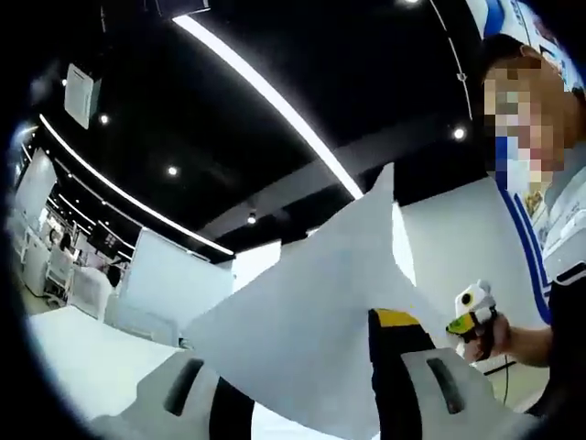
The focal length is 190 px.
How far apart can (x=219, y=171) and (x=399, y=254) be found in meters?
2.904

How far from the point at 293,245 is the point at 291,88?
2.739 m

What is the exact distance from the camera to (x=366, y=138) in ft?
7.191

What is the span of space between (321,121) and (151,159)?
284.9cm

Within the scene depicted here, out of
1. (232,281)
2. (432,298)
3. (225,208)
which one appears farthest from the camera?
(225,208)

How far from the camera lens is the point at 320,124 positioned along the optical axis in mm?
2076

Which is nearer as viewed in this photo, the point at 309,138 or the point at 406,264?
the point at 309,138

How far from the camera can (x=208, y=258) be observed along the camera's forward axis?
16.868 ft

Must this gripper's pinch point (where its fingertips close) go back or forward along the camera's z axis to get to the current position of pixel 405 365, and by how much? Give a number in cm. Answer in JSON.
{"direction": "back", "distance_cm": 7.3}

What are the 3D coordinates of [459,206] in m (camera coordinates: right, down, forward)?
(2.130, -0.202, 2.165)

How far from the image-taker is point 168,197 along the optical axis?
309.2 cm

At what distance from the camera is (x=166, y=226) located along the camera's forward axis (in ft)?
12.631

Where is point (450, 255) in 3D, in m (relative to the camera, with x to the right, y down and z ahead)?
(1.798, 0.444, 1.992)

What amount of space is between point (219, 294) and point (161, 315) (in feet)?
1.740

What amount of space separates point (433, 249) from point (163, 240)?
9.387 feet

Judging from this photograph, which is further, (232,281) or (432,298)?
(432,298)

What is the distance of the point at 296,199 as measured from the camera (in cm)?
312.3

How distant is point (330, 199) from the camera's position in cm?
318.4

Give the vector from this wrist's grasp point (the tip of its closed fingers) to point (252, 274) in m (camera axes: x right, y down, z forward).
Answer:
(-1.293, 1.140, 3.921)

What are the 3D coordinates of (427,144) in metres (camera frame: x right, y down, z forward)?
(1.562, -1.024, 2.104)

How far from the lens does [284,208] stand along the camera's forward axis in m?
3.429

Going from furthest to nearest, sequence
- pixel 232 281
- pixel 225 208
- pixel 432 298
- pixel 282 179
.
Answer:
1. pixel 225 208
2. pixel 282 179
3. pixel 432 298
4. pixel 232 281

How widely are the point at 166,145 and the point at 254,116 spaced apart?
152.6cm

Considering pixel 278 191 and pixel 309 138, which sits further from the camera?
pixel 278 191

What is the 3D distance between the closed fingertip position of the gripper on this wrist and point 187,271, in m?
1.334

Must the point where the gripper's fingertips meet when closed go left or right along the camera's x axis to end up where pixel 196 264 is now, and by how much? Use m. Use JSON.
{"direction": "left", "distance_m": 0.820}

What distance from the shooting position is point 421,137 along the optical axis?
2029mm
